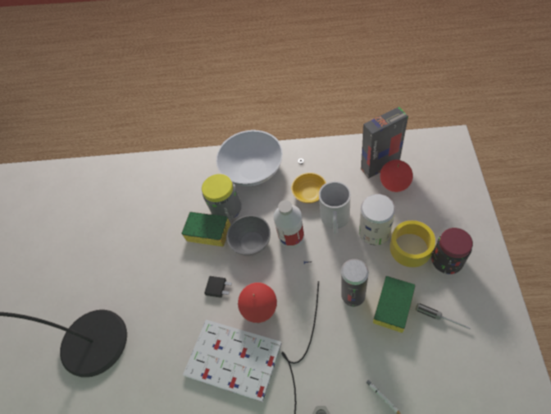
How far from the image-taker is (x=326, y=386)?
2.720 feet

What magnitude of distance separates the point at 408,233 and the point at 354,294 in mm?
234

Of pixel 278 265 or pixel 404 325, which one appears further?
pixel 278 265

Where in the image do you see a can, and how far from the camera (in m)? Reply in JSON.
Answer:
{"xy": [376, 219], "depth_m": 0.884}

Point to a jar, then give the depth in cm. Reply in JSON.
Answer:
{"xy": [221, 195], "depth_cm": 98.0}

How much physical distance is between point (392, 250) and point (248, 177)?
419mm

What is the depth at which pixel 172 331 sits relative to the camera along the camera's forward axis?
0.93m

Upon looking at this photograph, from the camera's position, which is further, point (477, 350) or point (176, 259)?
point (176, 259)

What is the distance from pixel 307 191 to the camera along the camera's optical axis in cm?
107.3

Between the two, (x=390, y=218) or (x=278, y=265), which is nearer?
(x=390, y=218)

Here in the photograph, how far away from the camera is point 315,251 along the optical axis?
0.99 meters

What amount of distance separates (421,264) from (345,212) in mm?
203

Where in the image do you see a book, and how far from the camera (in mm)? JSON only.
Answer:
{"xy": [233, 360], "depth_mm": 868}

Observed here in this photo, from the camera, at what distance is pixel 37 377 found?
921 millimetres

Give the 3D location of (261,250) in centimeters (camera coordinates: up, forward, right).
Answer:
(-10.0, 97.1, -3.0)

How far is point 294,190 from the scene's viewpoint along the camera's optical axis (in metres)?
1.06

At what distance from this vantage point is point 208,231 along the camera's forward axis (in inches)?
39.66

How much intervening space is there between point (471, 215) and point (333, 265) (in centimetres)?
35.2

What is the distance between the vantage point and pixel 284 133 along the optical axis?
7.931ft

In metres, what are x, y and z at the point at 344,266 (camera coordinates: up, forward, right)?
(-0.115, 0.813, 0.134)
